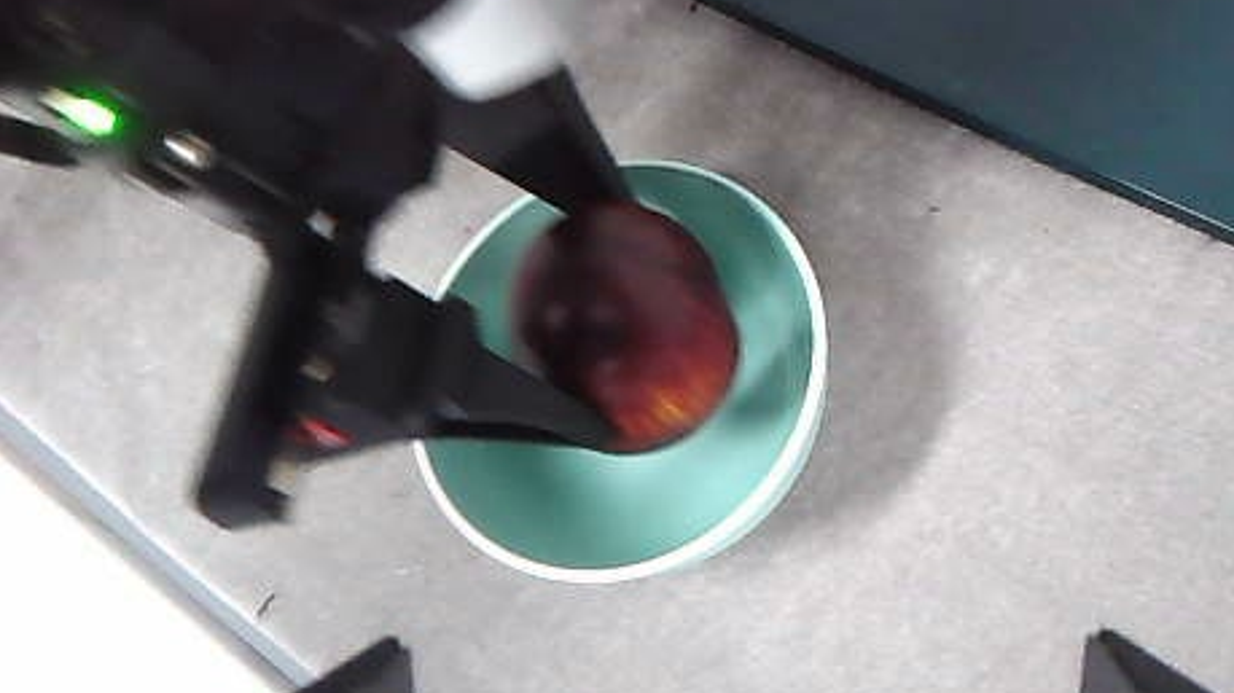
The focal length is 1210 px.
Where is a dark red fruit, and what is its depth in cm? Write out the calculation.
Pixel: (622, 312)
Endpoints: (545, 233), (716, 404)
Span in the image = √((716 - 545)² + (404 - 233)²) = 242 px
Actual span ≈ 6.0 cm
Depth = focal length · actual span / span in the image = 1210 · 6.0 / 242 = 30.0 cm
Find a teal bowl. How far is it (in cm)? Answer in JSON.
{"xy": [568, 514], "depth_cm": 35.6}
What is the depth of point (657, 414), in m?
0.301
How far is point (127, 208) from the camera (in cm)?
46.9
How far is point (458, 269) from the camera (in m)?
0.344
